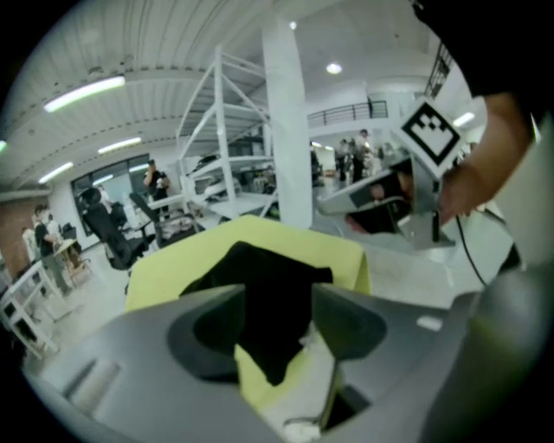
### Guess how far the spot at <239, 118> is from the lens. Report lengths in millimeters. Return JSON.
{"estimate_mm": 971}

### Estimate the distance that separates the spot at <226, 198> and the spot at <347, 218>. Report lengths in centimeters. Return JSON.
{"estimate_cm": 147.2}

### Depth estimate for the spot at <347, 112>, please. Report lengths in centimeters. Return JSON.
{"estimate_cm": 431.4}

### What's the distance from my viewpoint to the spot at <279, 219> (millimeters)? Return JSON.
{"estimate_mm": 1553}

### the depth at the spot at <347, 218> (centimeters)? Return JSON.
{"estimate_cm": 18.2}

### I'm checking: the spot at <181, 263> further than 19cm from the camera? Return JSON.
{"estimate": true}

